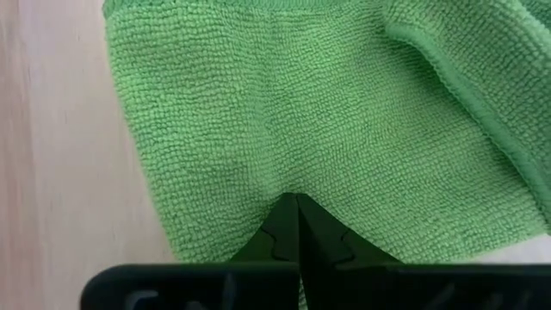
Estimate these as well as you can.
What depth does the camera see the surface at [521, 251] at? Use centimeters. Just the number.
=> 12.0
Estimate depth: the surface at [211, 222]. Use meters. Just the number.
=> 0.099
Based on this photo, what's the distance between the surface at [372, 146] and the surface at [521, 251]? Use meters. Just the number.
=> 0.080
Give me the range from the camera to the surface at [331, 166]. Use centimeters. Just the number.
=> 11.4
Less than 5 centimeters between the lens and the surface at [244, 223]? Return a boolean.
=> false
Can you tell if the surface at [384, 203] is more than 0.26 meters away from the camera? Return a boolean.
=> false
